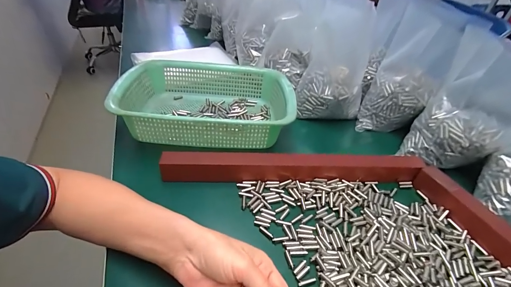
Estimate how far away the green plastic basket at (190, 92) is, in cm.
47.8
